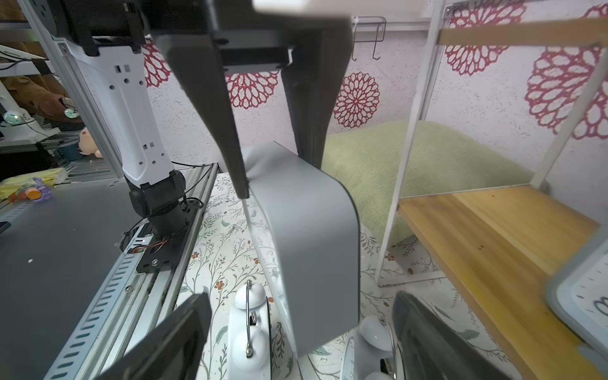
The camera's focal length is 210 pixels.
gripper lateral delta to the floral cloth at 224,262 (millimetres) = left by 150
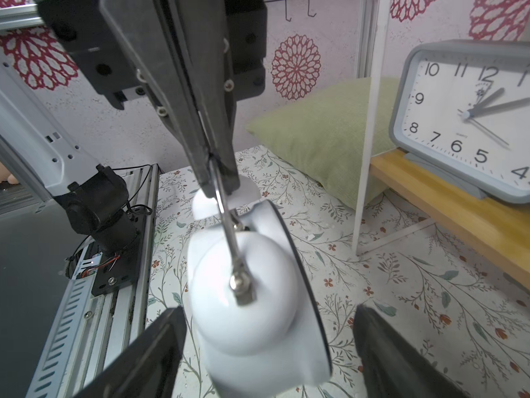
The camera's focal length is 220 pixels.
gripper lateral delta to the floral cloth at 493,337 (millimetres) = right by 255
